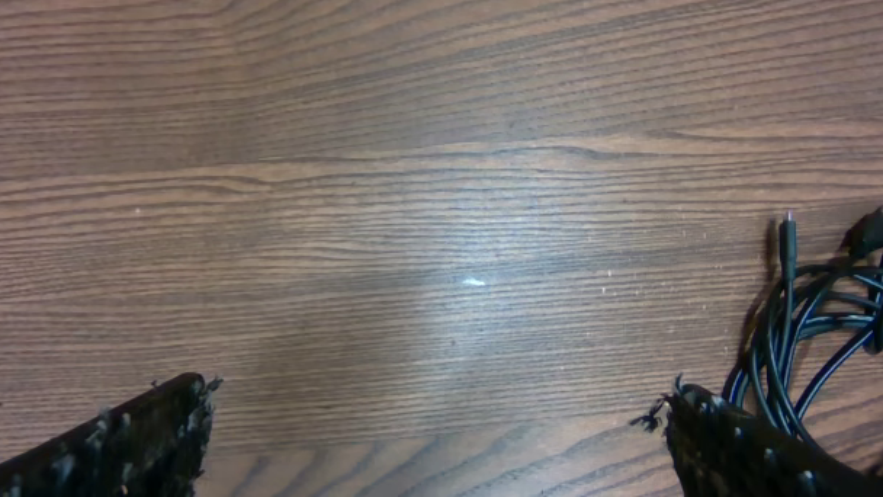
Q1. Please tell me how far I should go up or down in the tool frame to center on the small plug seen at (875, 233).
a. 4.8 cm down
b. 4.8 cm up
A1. a

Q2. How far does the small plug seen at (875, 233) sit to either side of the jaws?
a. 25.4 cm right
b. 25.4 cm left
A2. a

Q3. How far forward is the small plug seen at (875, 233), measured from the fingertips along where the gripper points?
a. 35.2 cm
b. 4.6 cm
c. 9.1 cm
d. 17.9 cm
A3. d

